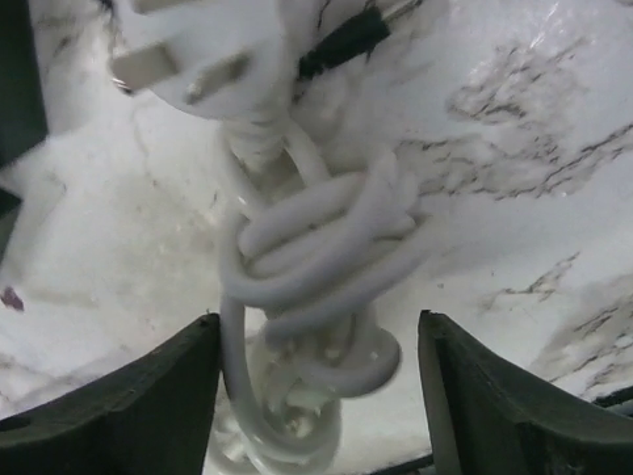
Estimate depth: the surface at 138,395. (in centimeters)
9.0 cm
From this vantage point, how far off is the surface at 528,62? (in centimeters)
12.9 cm
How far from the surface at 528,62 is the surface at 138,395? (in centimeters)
11.8 cm
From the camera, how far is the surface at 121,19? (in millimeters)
135 mm
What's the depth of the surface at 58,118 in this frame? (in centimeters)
14.8 cm
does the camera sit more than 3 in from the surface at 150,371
Yep
